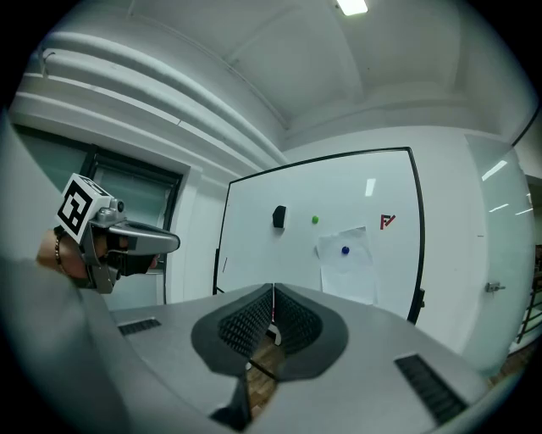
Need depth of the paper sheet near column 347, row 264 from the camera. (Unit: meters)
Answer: 0.454 m
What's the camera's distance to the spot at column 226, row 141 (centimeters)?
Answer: 91.4 cm
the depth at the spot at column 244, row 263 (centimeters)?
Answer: 77.6 cm
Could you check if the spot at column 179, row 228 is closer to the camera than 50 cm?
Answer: No
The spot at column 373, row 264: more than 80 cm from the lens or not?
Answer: No
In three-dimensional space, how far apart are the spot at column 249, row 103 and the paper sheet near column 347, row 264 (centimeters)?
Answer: 197.6 cm
